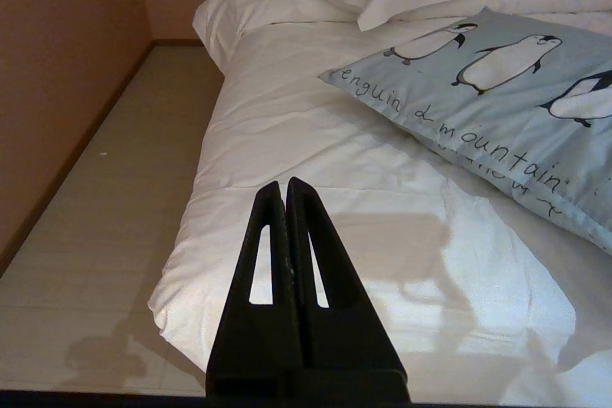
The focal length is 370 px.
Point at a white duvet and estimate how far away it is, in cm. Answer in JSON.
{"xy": [489, 285], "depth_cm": 41.1}
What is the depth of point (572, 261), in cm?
42.1
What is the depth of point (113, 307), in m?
1.065
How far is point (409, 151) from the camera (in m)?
0.568
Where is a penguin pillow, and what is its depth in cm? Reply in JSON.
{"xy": [493, 86], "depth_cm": 46.3}
